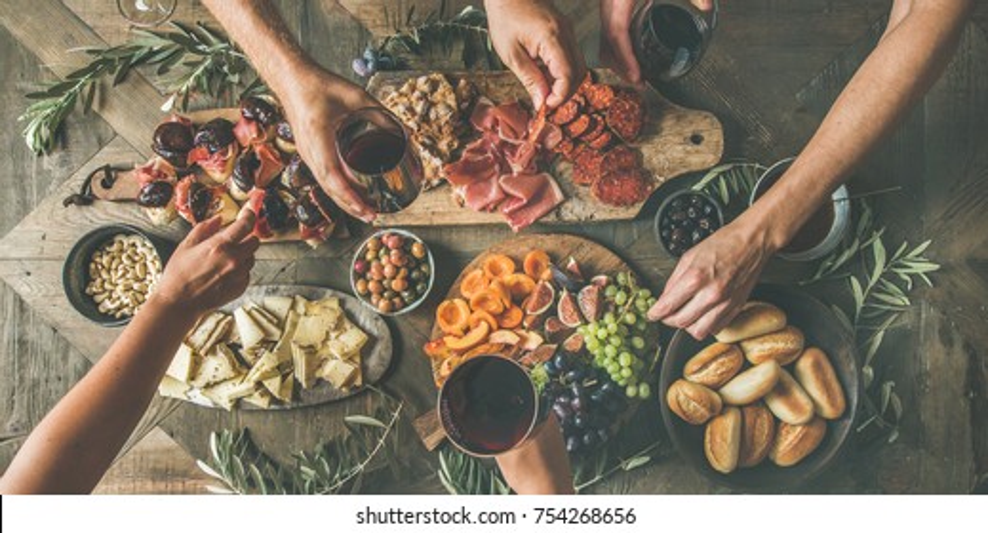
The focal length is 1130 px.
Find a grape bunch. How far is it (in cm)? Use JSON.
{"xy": [623, 335], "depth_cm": 140.2}
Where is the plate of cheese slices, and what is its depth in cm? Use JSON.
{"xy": [280, 351], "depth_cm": 143.5}
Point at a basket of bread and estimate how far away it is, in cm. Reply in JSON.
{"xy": [764, 393], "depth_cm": 135.4}
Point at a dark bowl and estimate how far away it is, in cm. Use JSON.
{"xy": [836, 429], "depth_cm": 136.9}
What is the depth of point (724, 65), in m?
1.492
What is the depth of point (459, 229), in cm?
147.2
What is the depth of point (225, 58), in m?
1.488
